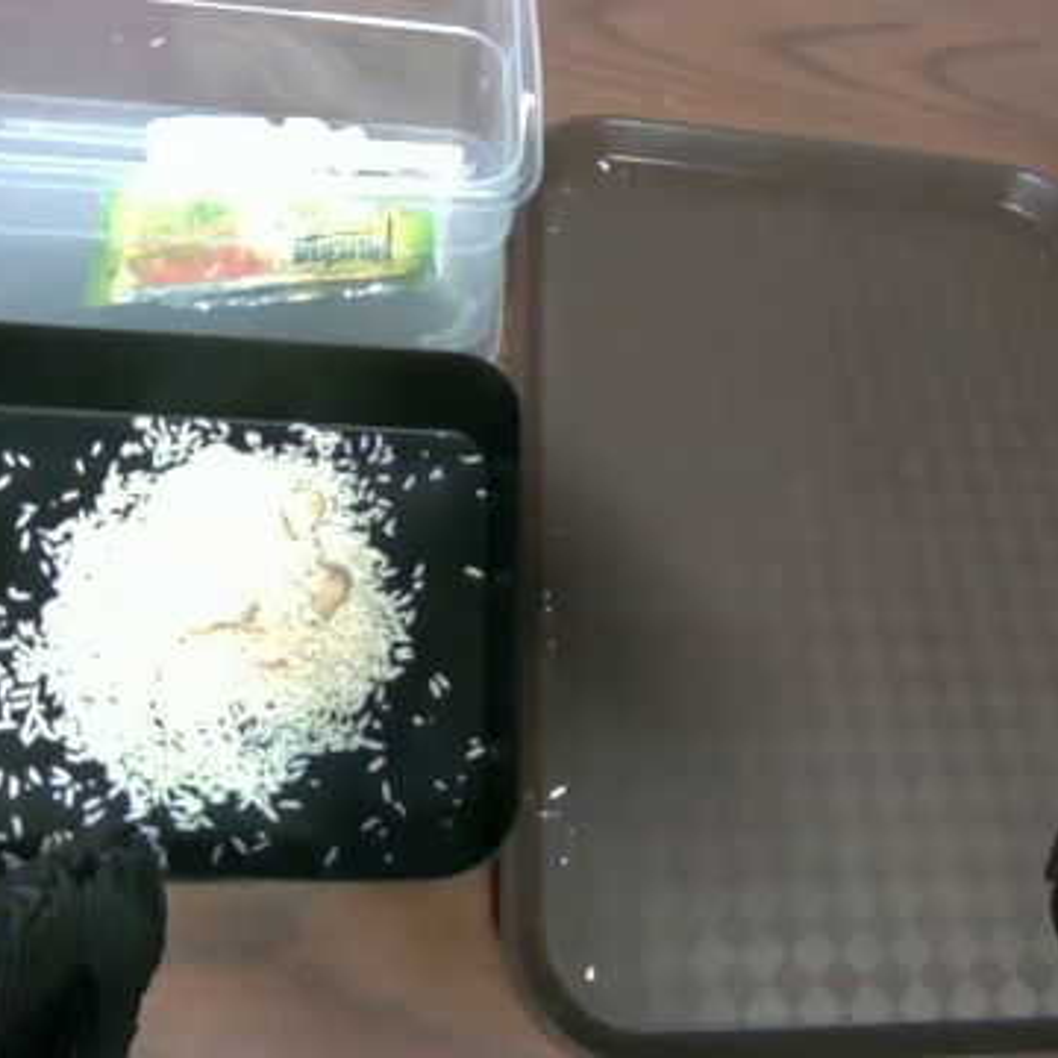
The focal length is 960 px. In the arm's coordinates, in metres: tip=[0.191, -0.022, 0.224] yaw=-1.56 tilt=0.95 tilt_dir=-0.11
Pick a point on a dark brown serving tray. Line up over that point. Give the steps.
Dark brown serving tray: at (891, 656)
Going straight down, the gripper lands at: (462, 980)
Gap right in the image ≈ 0.157 m
Gap up in the image ≈ 0.117 m
Image right, in the arm's axes = (cos(yaw), sin(yaw)) = (cos(-1.56), sin(-1.56)) = (0.011, -1.000)
Image up, in the arm's axes = (-sin(yaw), cos(yaw)) = (1.000, 0.011)
Move = gap right · image right + gap up · image up = 0.157 · (0.011, -1.000) + 0.117 · (1.000, 0.011) = (0.119, -0.156) m
New position = tip + move = (0.191, -0.022) + (0.119, -0.156) = (0.310, -0.178) m
Length of the move = √(0.119² + (-0.156)²) = 0.196 m
Lined up already (within 0.02 m)? 0.196 ≥ 0.02, so no
